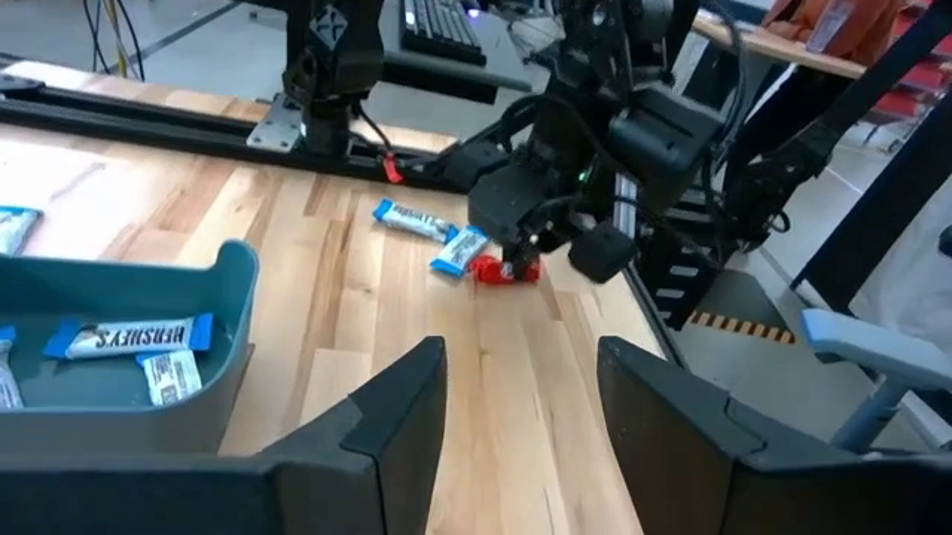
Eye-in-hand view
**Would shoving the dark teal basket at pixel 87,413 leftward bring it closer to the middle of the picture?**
No.

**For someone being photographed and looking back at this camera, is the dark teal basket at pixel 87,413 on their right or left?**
Right.

